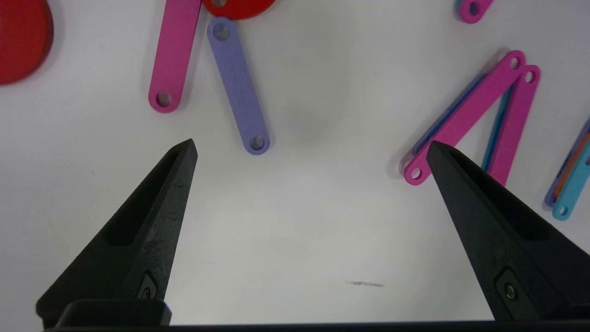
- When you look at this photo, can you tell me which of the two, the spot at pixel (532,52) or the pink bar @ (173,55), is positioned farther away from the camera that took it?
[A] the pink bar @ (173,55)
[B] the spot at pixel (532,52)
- B
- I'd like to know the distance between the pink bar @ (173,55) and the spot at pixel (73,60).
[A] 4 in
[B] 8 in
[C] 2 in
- C
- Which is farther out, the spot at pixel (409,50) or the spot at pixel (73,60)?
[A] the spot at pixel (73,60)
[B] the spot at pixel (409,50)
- B
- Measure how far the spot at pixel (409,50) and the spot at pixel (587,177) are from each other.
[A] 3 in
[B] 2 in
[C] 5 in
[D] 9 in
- D
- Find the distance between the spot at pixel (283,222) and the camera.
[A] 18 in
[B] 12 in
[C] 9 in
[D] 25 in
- C
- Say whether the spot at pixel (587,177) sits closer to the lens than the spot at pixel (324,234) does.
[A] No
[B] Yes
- A
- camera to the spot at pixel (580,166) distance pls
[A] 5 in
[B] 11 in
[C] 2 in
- B
